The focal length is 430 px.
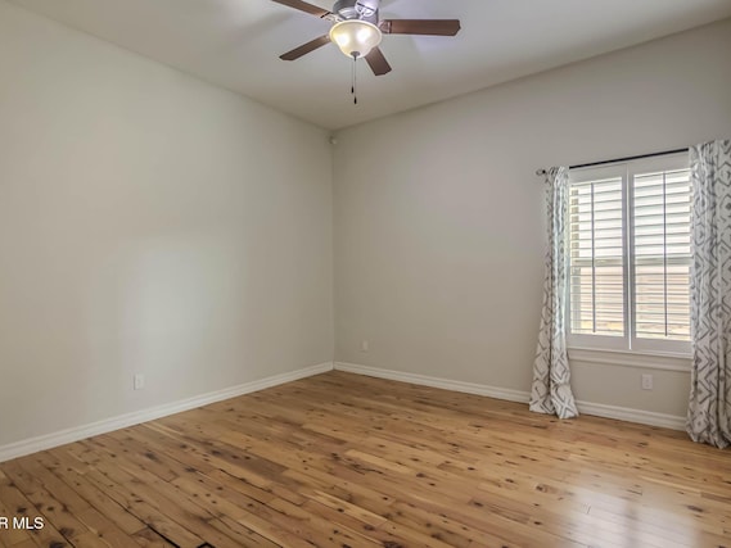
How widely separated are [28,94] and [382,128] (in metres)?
3.46

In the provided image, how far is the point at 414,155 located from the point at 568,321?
2.47m

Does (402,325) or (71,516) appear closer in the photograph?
(71,516)

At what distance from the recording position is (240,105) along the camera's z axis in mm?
4623

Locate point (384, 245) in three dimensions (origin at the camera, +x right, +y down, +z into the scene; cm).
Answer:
(24, -35, 530)

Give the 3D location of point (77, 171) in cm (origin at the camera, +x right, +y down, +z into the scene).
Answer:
(-224, -80, 336)

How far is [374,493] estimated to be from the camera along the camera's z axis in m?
2.50

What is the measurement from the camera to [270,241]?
496 centimetres

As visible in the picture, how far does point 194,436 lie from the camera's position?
3.40 metres

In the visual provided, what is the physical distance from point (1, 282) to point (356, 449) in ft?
9.02

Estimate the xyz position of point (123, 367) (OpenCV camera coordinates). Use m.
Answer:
(-2.04, 0.79, 3.65)

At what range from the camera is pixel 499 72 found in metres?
4.13

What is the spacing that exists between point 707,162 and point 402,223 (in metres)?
2.85

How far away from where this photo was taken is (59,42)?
3278mm

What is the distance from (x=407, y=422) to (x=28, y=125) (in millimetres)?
3706

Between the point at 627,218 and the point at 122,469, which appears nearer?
the point at 122,469

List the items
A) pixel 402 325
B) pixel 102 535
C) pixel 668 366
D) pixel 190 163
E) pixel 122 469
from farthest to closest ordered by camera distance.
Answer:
pixel 402 325, pixel 190 163, pixel 668 366, pixel 122 469, pixel 102 535

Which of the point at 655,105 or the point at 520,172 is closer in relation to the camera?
the point at 655,105

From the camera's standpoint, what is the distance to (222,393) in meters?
4.42

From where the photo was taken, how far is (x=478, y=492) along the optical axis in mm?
2513

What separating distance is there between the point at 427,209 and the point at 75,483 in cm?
393

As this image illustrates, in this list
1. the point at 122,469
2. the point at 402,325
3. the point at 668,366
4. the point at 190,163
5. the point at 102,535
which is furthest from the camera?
the point at 402,325

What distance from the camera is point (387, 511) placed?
231cm
